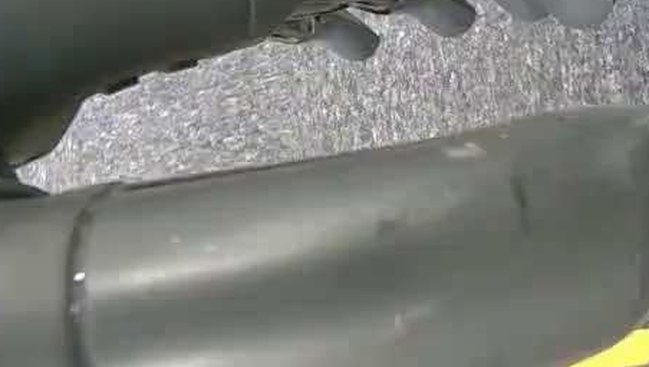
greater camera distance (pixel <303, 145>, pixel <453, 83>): pixel <303, 145>
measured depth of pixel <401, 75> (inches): 31
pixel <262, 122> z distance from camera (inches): 36
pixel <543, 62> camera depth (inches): 27
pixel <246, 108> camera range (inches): 37
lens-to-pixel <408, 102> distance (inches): 31
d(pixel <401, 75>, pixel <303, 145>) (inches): 7
